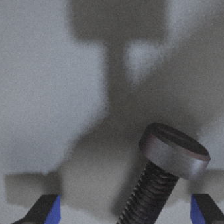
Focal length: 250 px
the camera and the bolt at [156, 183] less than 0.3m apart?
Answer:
Yes
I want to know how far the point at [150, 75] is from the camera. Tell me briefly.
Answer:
Looks like 0.143m.
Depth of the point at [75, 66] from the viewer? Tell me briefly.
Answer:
It's about 0.144m away.
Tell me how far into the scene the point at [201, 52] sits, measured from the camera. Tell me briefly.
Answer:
The point at [201, 52] sits about 0.139m away.
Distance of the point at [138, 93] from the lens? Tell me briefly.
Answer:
It's 0.146m away.
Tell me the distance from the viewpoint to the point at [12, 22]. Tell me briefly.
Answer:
It's about 0.139m away.
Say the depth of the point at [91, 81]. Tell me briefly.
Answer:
Close to 0.146m.
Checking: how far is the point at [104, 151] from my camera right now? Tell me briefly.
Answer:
About 0.157m from the camera.
